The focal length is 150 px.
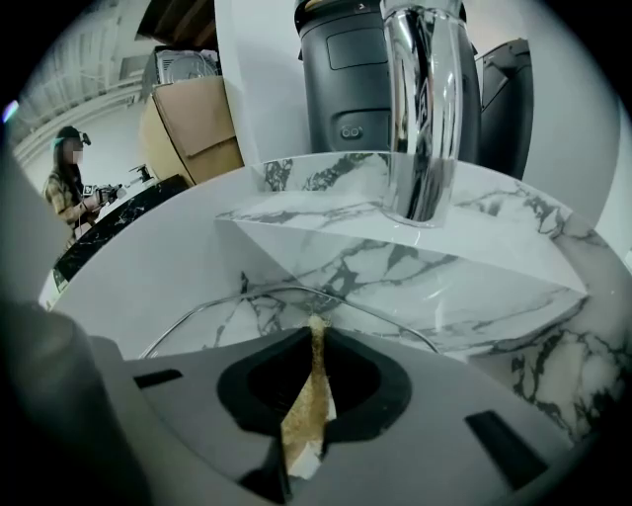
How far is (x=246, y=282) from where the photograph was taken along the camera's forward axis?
21.7 cm

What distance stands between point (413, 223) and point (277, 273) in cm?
13.5

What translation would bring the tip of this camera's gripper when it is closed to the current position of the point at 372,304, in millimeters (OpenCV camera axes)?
(54, -9, 14)

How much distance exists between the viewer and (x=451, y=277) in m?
0.07

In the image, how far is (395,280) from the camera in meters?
0.09

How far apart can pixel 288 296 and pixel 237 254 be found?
8.6 centimetres

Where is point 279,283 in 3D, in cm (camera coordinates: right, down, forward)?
(-4.5, 3.5, 17.3)

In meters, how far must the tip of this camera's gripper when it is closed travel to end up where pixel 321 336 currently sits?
0.01

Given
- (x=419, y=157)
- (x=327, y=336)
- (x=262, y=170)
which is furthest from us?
(x=262, y=170)

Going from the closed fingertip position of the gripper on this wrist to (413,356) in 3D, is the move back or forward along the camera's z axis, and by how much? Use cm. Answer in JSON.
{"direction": "back", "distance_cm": 4.7}

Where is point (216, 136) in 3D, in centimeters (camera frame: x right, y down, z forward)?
(-33.8, -39.2, 36.5)

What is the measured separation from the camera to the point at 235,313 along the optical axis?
0.20 metres

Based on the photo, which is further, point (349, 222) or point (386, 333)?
point (386, 333)

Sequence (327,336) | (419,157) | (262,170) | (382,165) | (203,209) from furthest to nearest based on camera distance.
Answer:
(262,170) > (203,209) > (382,165) > (327,336) > (419,157)

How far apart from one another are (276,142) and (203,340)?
647mm

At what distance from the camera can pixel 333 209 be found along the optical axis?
120 millimetres

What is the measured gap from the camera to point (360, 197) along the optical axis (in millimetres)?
135

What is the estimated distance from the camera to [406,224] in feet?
0.30

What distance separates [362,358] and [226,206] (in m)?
0.20

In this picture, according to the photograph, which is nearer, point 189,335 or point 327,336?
point 327,336

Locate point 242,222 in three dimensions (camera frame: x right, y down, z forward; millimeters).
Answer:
(-71, -29, 131)

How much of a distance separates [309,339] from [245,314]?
0.14m

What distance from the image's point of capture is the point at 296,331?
96 mm

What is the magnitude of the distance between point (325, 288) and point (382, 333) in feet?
0.28

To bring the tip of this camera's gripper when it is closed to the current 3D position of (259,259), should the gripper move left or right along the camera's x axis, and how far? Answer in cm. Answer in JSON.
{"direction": "left", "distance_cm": 5.8}

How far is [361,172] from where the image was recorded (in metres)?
0.13
